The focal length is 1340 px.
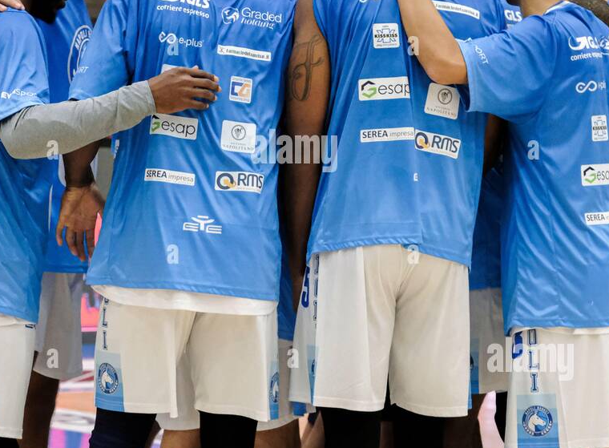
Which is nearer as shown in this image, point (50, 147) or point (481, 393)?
point (50, 147)

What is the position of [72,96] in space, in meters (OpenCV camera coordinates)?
(-0.65, -0.36, 3.74)

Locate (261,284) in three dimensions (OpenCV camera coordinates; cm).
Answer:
(-12, 17, 379)

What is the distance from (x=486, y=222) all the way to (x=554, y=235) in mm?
364

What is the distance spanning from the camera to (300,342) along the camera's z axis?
392 cm

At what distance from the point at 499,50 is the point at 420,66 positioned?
0.23m

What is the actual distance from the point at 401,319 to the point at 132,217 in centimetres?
83

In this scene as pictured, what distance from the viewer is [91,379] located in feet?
26.5

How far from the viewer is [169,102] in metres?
3.67

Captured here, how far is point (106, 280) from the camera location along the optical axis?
12.4ft

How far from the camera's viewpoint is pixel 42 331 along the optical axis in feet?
13.9

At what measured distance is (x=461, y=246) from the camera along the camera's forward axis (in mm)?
3852

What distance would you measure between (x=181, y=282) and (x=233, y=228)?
215mm

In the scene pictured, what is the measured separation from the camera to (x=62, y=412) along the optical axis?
715 cm

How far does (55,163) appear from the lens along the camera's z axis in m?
4.21

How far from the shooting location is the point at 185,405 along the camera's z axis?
397cm

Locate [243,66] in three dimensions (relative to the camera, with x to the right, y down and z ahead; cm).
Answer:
(-18, -45, 384)

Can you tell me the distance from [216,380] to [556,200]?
3.71 ft

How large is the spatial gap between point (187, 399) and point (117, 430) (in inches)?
11.5
